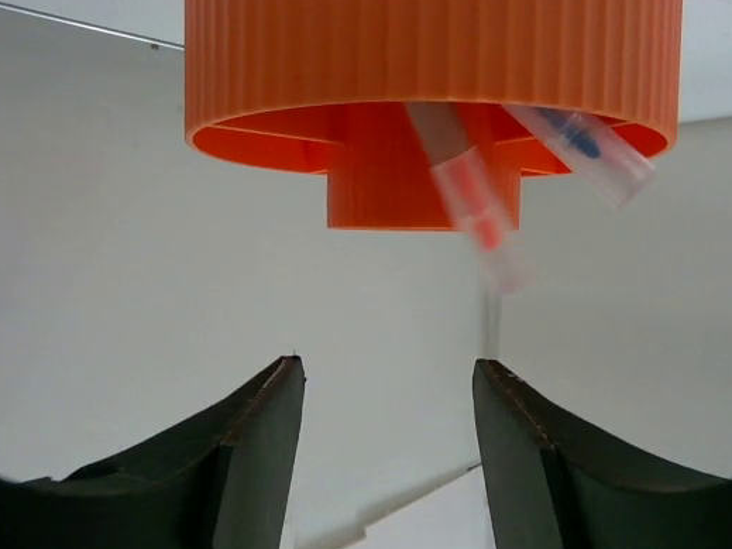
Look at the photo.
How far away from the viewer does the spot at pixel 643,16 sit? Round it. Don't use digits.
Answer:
eleven centimetres
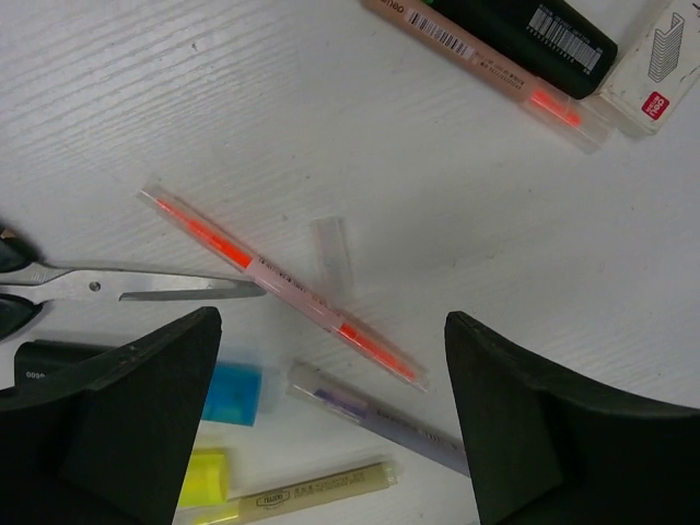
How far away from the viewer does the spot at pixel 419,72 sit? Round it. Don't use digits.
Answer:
seventeen centimetres
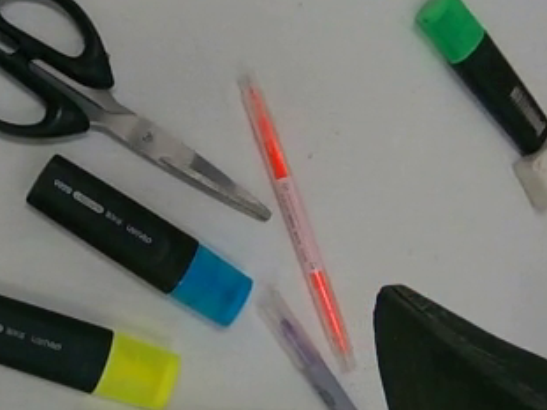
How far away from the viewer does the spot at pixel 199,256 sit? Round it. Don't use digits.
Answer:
thirty centimetres
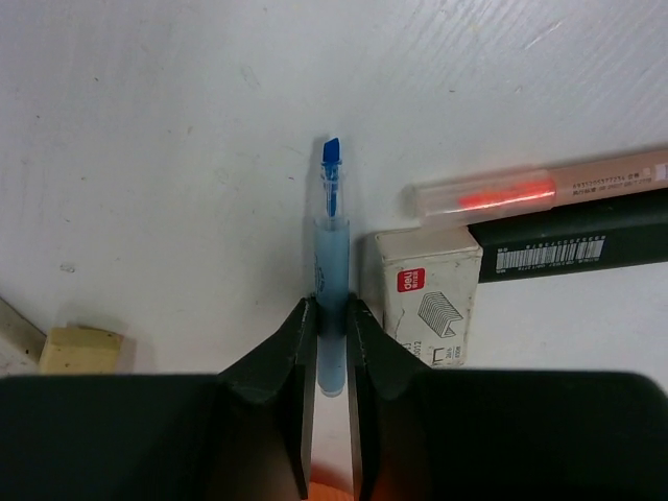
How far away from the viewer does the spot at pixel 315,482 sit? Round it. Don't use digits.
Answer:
twenty-two centimetres
